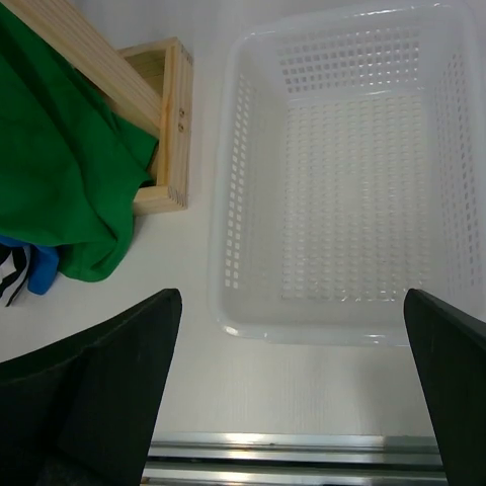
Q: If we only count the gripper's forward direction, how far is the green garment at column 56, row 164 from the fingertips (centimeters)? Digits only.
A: 30.0
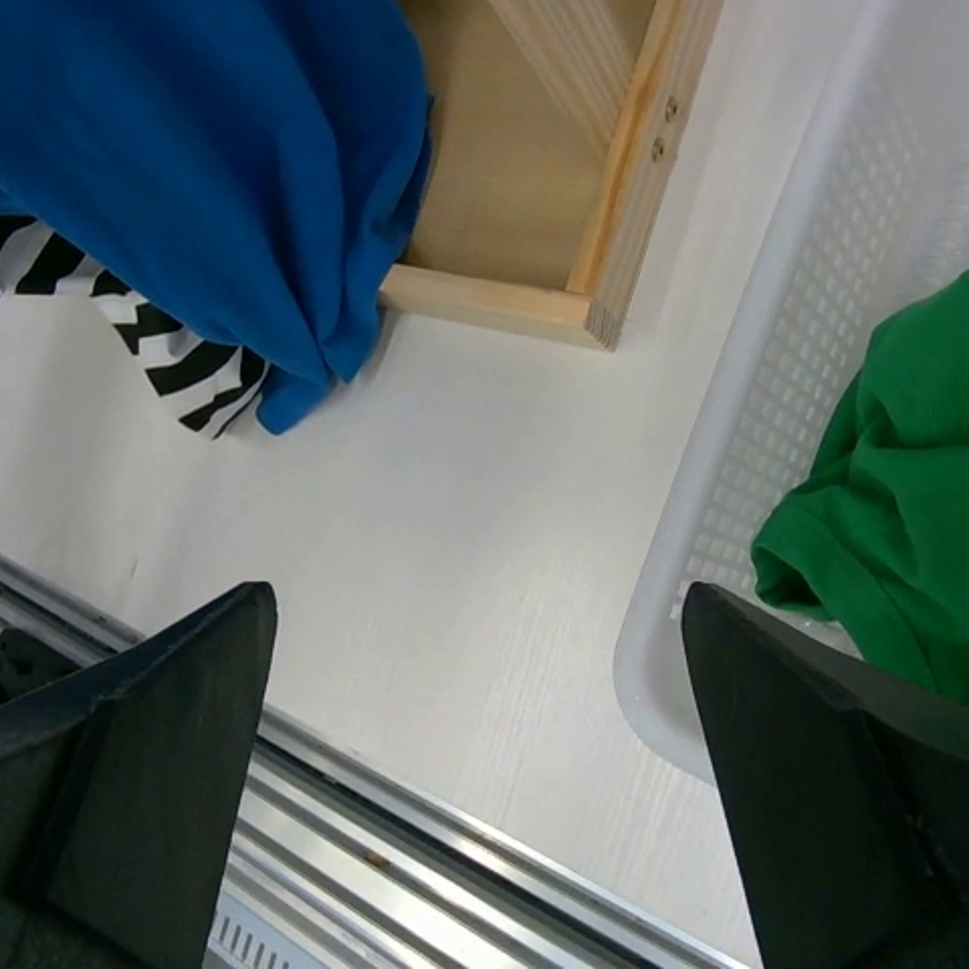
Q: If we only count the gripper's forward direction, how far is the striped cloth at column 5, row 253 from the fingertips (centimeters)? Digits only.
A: 28.4
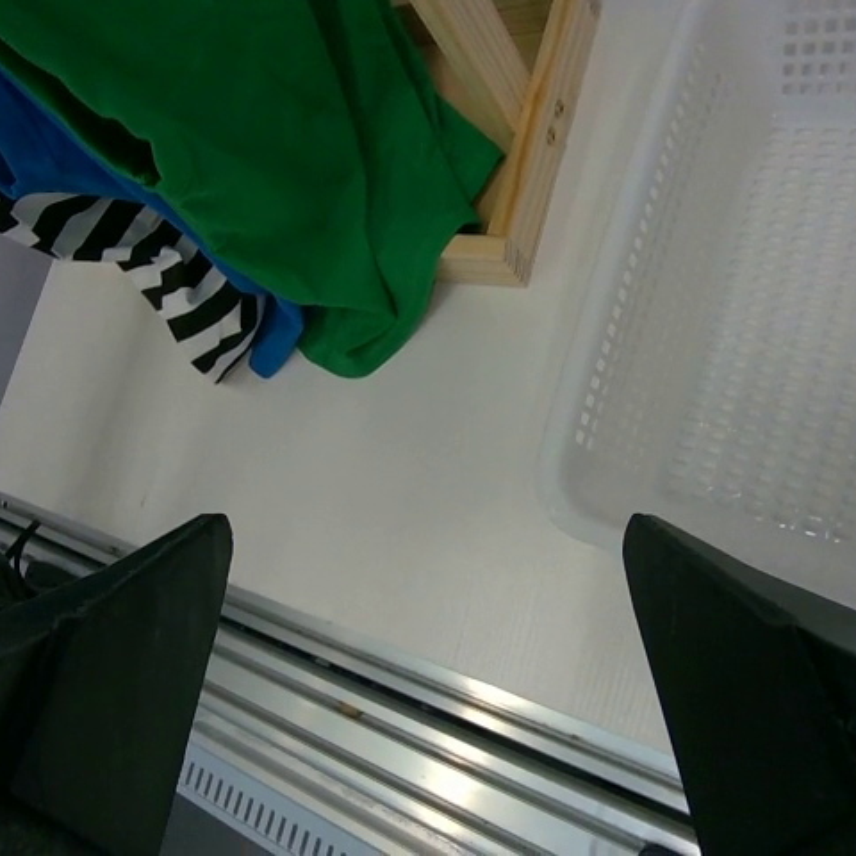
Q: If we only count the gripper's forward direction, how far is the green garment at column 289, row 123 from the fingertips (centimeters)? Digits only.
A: 36.3
